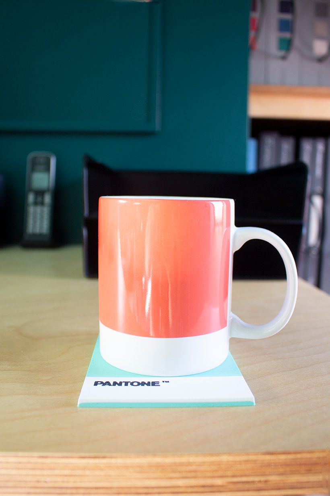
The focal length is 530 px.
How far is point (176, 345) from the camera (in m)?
0.318
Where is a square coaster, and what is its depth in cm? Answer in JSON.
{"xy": [163, 388], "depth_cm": 31.1}
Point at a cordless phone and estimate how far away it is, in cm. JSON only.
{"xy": [39, 199], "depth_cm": 83.3}
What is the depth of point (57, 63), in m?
0.856
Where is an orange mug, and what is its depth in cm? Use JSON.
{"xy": [174, 282], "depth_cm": 31.7}
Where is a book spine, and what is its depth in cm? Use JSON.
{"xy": [315, 212], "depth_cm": 98.3}
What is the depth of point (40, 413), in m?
0.294
